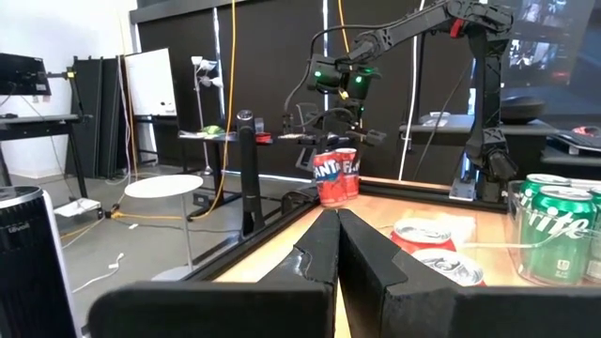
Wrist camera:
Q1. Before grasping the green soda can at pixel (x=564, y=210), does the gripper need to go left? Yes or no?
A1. no

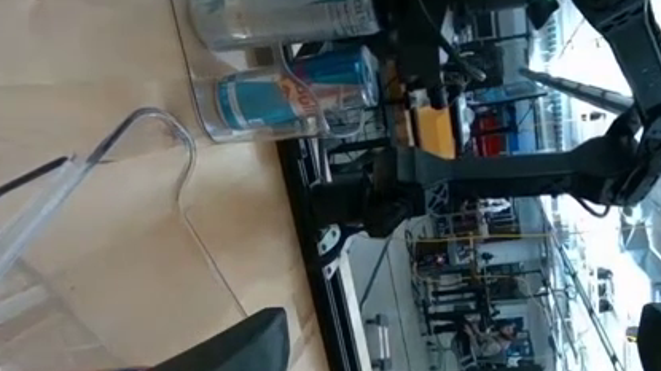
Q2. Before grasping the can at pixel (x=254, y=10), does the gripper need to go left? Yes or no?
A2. yes

